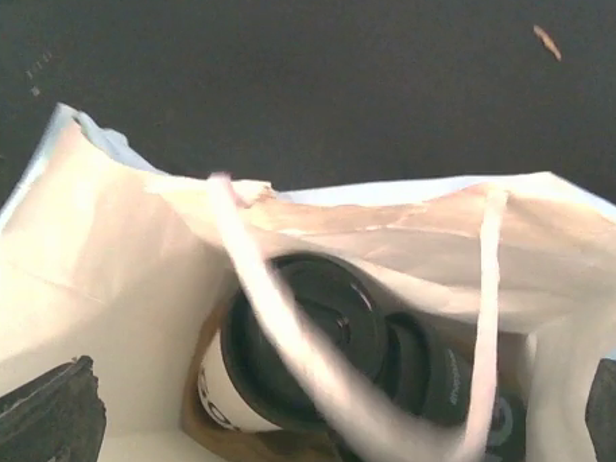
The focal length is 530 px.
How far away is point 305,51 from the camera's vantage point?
19.03 inches

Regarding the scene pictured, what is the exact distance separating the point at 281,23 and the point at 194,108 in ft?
0.39

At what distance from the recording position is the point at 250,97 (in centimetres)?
47.0

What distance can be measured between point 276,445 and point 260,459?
0.042 ft

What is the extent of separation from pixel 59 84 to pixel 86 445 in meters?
0.47

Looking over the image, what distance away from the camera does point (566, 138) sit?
1.451 feet

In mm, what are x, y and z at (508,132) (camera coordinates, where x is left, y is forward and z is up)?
(-174, 447, 86)

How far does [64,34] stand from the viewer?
1.651ft

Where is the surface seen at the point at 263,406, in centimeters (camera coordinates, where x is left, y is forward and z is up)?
(2.0, 24.2, -7.8)

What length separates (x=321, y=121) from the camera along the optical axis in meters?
0.46

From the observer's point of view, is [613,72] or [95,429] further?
[613,72]

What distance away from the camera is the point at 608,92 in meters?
0.46

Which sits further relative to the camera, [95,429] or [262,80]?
[262,80]

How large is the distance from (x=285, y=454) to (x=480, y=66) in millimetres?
363

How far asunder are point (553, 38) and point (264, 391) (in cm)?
42.5

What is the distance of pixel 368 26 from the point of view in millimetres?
489

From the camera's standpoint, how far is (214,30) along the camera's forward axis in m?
0.50

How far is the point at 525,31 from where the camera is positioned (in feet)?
1.57

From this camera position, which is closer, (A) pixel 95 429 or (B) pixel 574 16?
(A) pixel 95 429

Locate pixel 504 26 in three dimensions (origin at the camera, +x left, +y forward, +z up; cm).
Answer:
(-18.7, 48.3, 19.5)

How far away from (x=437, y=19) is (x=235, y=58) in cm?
19.6
